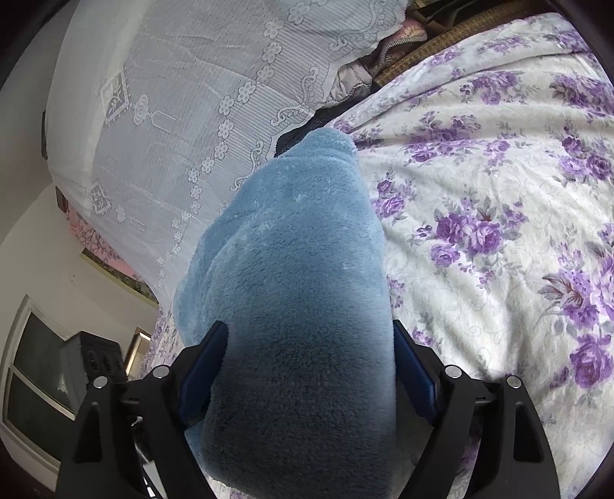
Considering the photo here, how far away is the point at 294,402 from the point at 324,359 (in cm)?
1.9

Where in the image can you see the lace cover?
(184, 114)

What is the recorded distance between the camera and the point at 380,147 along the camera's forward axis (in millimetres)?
196

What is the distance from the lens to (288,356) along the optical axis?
0.081 meters

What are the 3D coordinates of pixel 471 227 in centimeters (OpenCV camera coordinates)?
(8.4, -1.6, 10.0)

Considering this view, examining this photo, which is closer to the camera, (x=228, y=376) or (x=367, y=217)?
(x=228, y=376)

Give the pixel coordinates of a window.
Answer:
[34,384]

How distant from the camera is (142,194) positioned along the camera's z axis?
61.9 centimetres

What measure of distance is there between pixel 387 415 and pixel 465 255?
8.1 centimetres

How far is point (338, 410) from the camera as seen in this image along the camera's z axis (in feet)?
0.213

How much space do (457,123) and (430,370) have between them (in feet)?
0.542

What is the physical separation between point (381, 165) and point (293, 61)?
1.145ft

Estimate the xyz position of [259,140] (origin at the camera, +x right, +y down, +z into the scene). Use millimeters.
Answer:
(-115, -281, 497)

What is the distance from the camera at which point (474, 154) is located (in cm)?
11.2

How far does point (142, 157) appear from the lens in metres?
0.523

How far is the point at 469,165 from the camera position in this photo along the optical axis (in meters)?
0.113

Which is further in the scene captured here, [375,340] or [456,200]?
[456,200]

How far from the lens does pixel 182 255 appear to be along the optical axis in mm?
770

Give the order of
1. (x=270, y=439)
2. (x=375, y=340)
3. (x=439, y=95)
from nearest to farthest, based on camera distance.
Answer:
(x=270, y=439) < (x=375, y=340) < (x=439, y=95)
